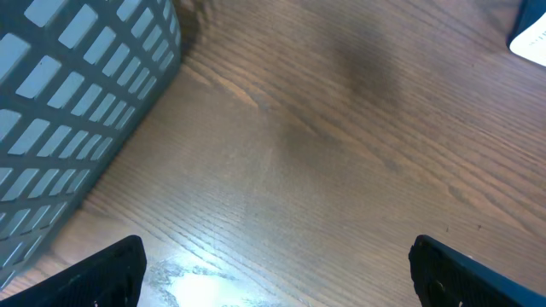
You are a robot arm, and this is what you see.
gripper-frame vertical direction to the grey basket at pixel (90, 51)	up
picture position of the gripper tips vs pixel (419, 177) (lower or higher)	lower
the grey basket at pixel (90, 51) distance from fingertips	17.5 centimetres
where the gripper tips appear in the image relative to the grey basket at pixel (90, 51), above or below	below
